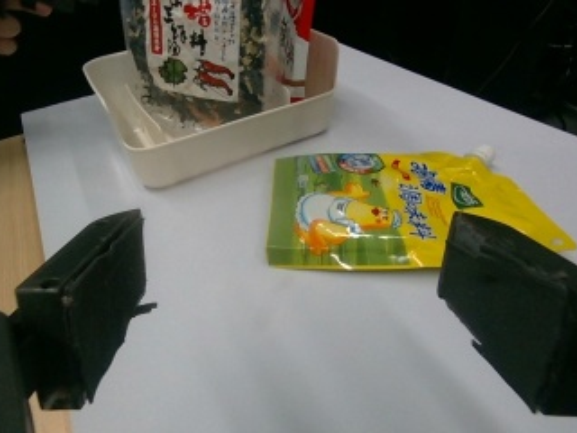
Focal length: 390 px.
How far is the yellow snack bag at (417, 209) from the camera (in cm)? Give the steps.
Physical size ≈ 20.1 cm
Edges: (271, 214), (536, 205)
Size in the image = √((536 − 271)² + (214 − 205)²) = 265 px
Depth = focal length × physical size / size in the image = 390 × 20.1 / 265 = 29.6 cm
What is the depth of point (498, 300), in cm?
7.4
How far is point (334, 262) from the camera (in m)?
0.28
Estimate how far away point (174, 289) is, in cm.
28.3
